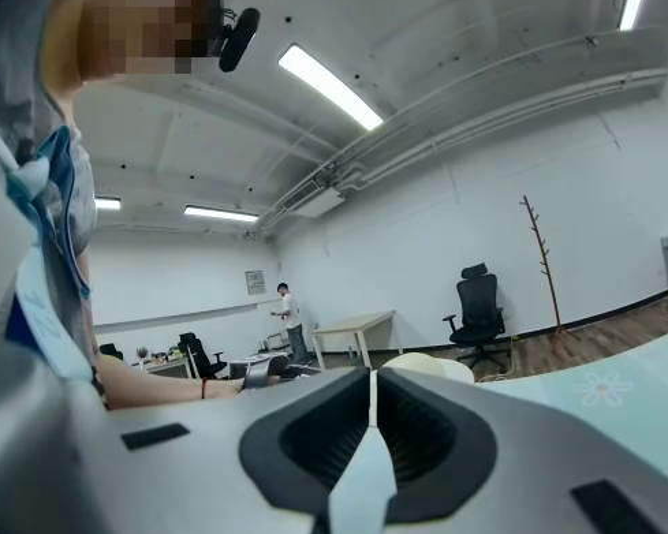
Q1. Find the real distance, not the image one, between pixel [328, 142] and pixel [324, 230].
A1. Around 161 cm, point to point.

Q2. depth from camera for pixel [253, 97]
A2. 188 cm, roughly.

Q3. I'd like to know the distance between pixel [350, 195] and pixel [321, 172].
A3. Around 71 cm.

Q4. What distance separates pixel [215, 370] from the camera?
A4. Around 298 cm.

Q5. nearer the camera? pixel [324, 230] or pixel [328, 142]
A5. Pixel [328, 142] is the nearer one.

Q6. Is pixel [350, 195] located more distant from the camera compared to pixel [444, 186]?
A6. yes

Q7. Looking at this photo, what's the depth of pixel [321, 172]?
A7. The depth is 300 cm.

